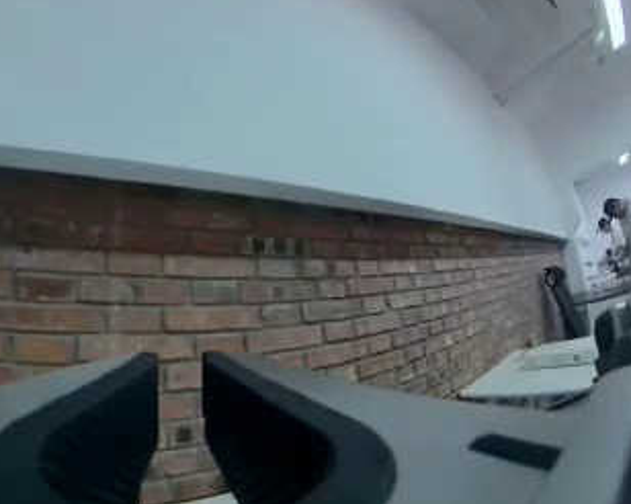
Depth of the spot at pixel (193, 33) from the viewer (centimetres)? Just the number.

62.8

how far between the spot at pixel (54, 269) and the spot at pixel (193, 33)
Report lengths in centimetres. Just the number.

67.5

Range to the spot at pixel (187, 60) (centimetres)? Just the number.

59.4

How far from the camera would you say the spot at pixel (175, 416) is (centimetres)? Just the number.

55.5

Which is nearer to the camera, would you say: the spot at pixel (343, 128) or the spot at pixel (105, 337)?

spot at pixel (105, 337)

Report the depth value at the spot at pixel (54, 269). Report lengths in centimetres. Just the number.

44.4

